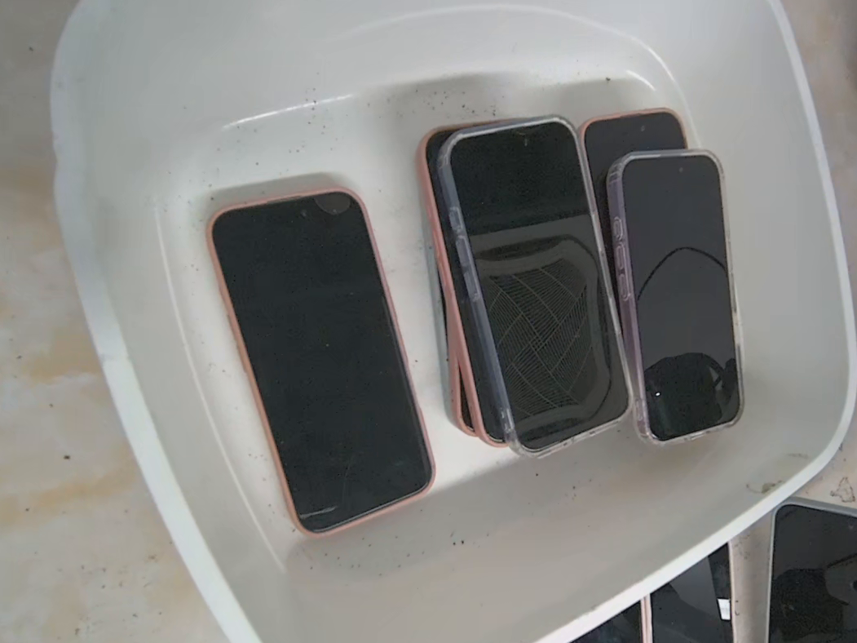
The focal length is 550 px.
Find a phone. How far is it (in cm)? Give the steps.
Position in the image: (312, 317)
Edge pixels: (250, 377), (398, 335)
Span in the image = √((398 - 250)² + (377 - 335)²) = 154 px
Physical span ≈ 7.1 cm
Depth = focal length · physical span / span in the image = 550 · 7.1 / 154 = 25.4 cm
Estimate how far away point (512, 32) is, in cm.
28.8
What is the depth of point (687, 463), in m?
0.326
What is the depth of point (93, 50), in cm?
16.9
